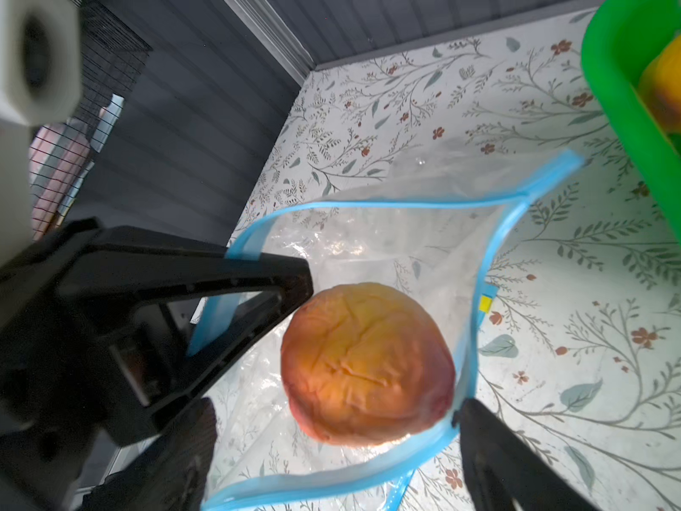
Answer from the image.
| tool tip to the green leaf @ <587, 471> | 23 cm |
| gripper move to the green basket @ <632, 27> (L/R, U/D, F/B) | right 21 cm, up 13 cm and forward 19 cm |
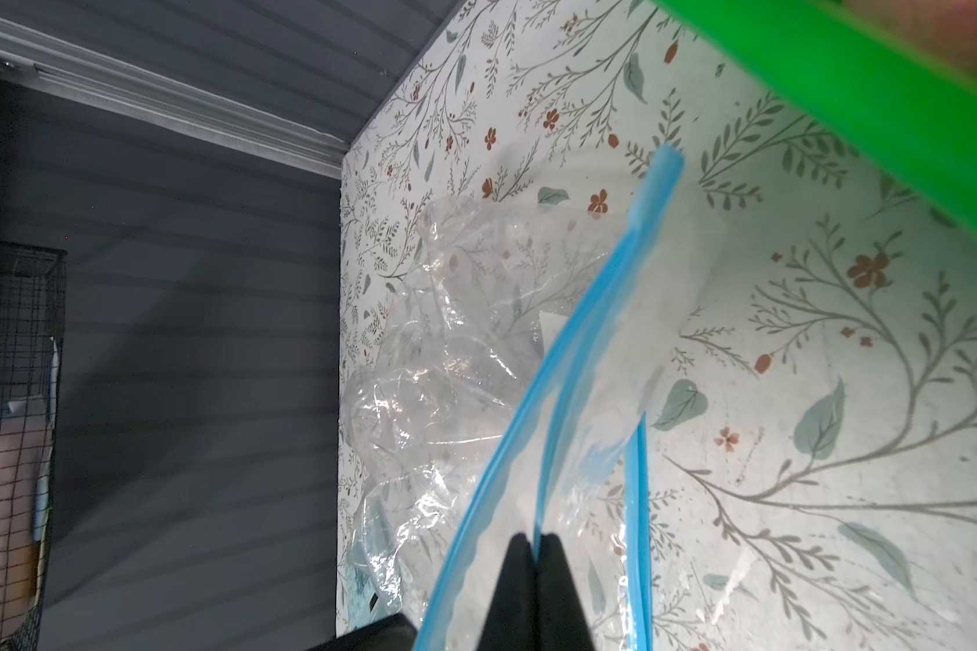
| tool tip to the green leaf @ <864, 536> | 14 cm |
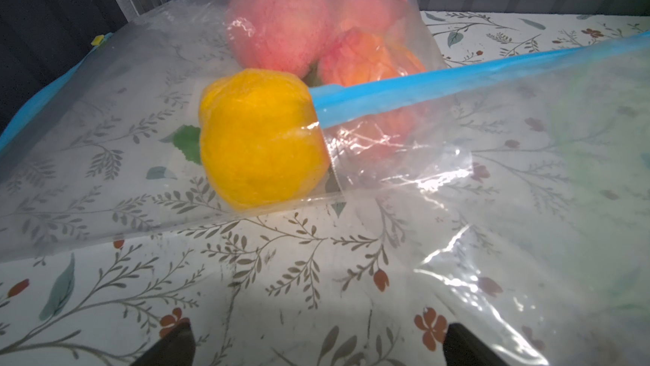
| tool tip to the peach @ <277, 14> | 15 cm |
